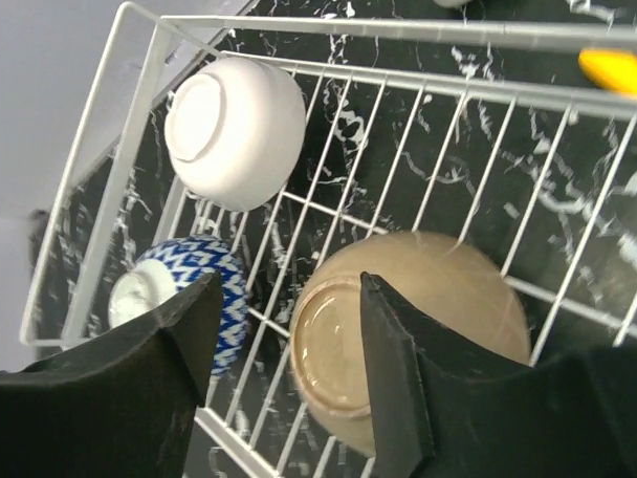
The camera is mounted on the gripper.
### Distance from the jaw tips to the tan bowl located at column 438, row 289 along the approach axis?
1.3 centimeters

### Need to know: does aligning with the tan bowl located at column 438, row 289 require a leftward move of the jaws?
No

